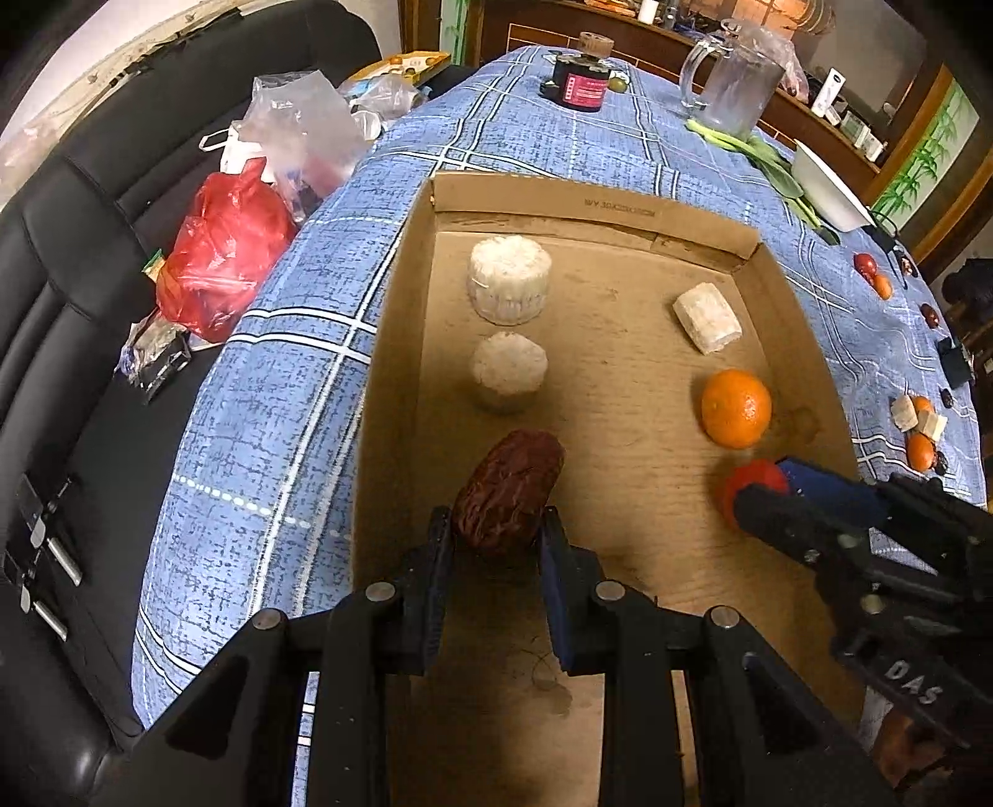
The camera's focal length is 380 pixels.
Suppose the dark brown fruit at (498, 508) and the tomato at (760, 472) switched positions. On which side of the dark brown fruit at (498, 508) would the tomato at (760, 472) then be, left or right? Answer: Left.
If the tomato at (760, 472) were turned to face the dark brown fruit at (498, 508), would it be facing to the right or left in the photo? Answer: Left.
